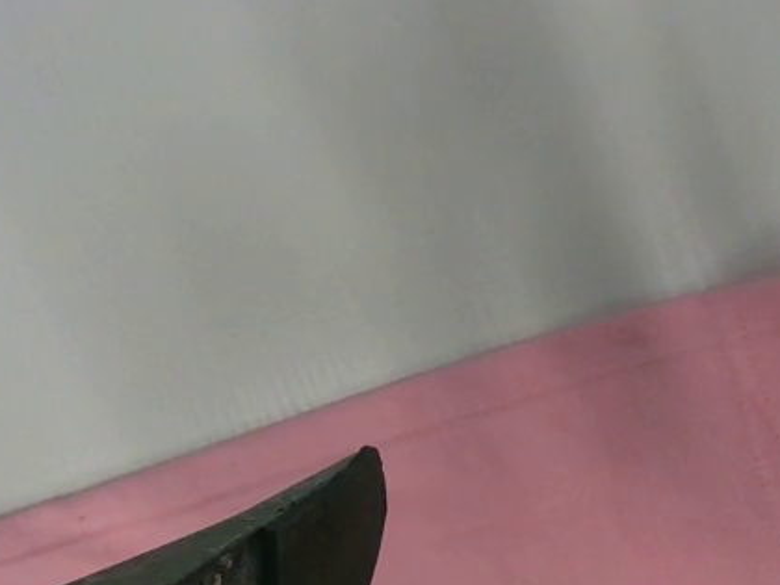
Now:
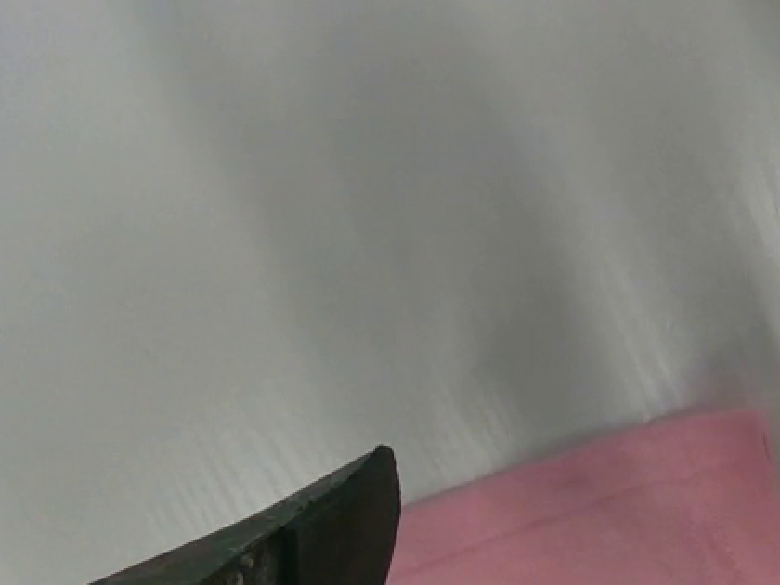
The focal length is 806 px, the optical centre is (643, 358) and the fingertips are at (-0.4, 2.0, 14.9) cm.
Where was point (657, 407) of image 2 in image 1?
[710, 274]
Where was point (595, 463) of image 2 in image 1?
[648, 324]
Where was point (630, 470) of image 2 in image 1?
[682, 332]
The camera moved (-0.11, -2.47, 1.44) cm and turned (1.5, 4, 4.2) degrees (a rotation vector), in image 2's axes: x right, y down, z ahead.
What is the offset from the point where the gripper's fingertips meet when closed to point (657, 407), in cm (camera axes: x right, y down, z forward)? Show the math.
In image 1: (710, 274)
Lens distortion: small
Without the rotation = (710, 274) rotated by (-1.5, -4, -4.2) degrees = (648, 293)
Shift in y = 293 - 407 = -114 px
Pixels from centre = 293 - 358 = -65 px
Depth = (focal length * move down - pixels from centre * move ahead) / shift = (806 * (-2.47) - (-65) * 1.44) / (-114) = (-1990.82 - (-93.6)) / (-114) = -1897.22 / (-114) = 16.6 cm
Right of the camera = (x - centre x) * depth / focal length = (657 - 643) * 16.6 / 806 = 0.3 cm
Down from the camera = (y - centre y) * depth / focal length = (407 - 358) * 16.6 / 806 = 1.0 cm
From the fingertips = (right, down, depth) - fingertips = (0.3, 1.0, 16.6) - (-0.4, 2.0, 14.9) = (0.7, -1.0, 1.7) cm
Between the fingers? no
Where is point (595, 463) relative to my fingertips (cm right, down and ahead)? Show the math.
In image 1: (648, 324)
Lens distortion: small
Without the rotation = (648, 324) rotated by (-1.5, -4, -4.2) degrees = (590, 347)
Shift in y = 347 - 463 = -116 px
Pixels from centre = 347 - 358 = -11 px
Depth = (focal length * move down - pixels from centre * move ahead) / shift = (806 * (-2.47) - (-11) * 1.44) / (-116) = (-1990.82 - (-15.84)) / (-116) = -1974.98 / (-116) = 17.0 cm
Right of the camera = (x - centre x) * depth / focal length = (595 - 643) * 17.0 / 806 = -1.0 cm
Down from the camera = (y - centre y) * depth / focal length = (463 - 358) * 17.0 / 806 = 2.2 cm
From the fingertips = (right, down, depth) - fingertips = (-1.0, 2.2, 17.0) - (-0.4, 2.0, 14.9) = (-0.6, 0.2, 2.1) cm
Between the fingers? maybe
